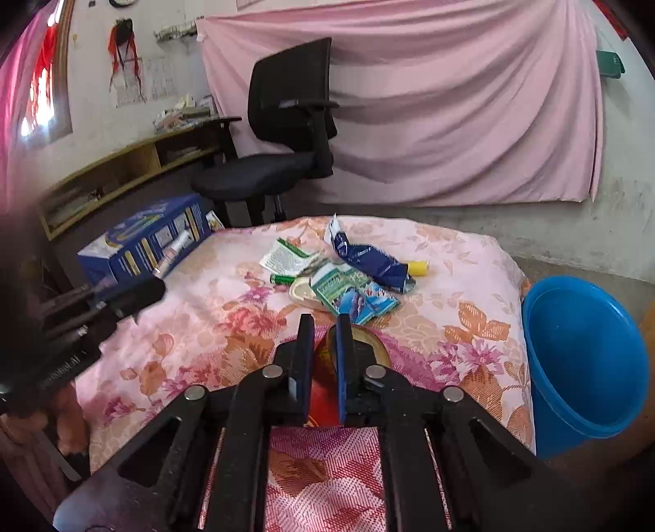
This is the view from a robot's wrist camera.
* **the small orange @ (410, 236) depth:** not in view
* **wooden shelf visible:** true
